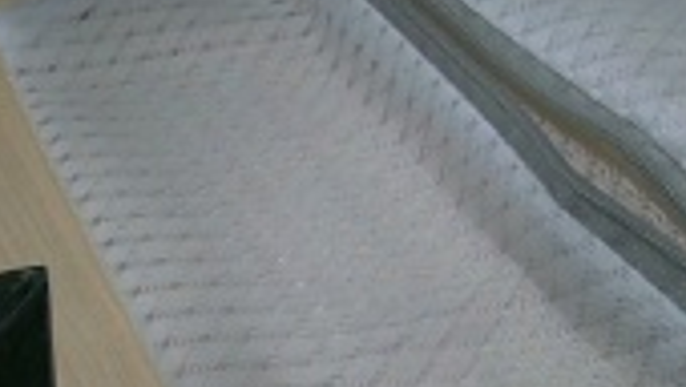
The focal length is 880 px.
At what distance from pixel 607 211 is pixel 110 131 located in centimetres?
10.5

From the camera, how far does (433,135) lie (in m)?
0.18

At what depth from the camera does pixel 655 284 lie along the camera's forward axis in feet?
0.47

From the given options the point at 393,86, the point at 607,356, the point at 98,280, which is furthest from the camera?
the point at 393,86

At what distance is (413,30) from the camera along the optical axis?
184mm

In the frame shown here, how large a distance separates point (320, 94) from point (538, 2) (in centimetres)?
4.8

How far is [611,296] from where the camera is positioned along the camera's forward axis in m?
0.15

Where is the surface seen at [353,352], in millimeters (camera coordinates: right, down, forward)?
(2, 27, 148)

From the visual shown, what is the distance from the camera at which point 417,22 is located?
18.5 cm

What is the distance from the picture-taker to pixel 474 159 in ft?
0.56

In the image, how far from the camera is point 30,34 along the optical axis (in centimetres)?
21.9

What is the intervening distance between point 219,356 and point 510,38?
3.26 inches

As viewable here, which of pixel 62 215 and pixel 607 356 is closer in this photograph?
pixel 607 356

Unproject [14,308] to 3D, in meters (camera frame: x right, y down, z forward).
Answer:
(-0.027, 0.010, 0.072)

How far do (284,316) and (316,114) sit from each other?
5.0cm

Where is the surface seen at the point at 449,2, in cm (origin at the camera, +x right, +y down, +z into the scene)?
(2.2, -3.9, 18.4)

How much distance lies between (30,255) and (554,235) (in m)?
0.10

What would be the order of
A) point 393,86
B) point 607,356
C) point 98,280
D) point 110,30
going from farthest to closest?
point 110,30 > point 393,86 > point 98,280 > point 607,356

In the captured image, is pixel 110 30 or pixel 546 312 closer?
pixel 546 312

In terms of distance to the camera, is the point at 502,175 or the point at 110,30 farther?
the point at 110,30

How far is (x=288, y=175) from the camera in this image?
0.18 metres

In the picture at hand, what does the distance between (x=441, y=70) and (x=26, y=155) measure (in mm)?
91

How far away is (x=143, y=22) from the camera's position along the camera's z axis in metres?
0.21
